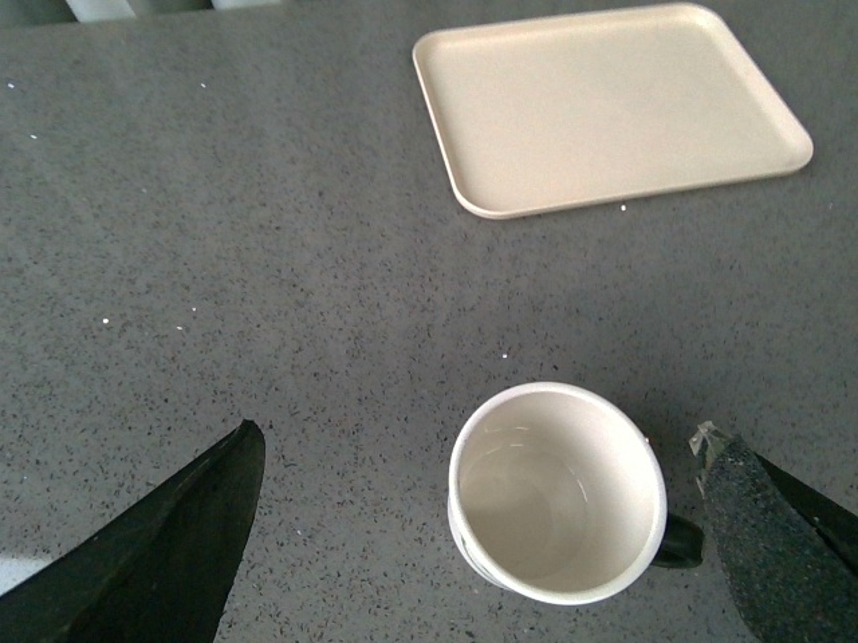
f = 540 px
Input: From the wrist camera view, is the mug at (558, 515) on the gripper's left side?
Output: No
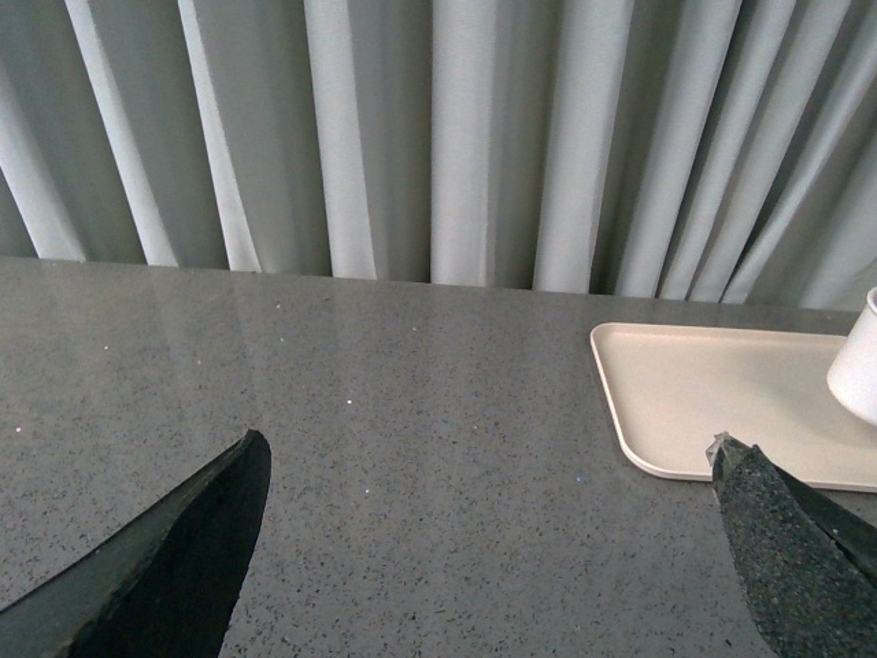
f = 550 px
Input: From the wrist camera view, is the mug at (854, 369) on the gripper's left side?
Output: No
